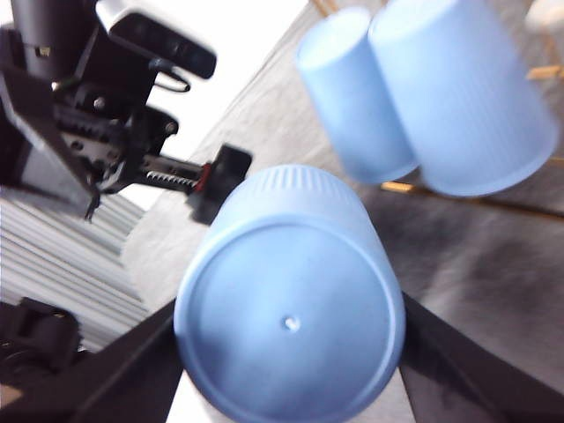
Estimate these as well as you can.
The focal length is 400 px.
The camera depth at point 529,232 is 0.250 meters.
The 3D distance between point 155,409 and point 419,97 comes to 0.190 meters.
The distance between the lens and point 419,81 is 0.207 meters.
The distance from the camera to point 241,233 comes out to 0.090 meters.
The vector from point 508,352 to point 529,232 has a length of 0.078 meters.
The actual distance between point 419,81 and point 241,233 is close to 0.158 meters.
The distance between the lens and point 508,352 is 0.220 meters.
Judging by eye, point 155,409 is 0.096 meters from the camera.
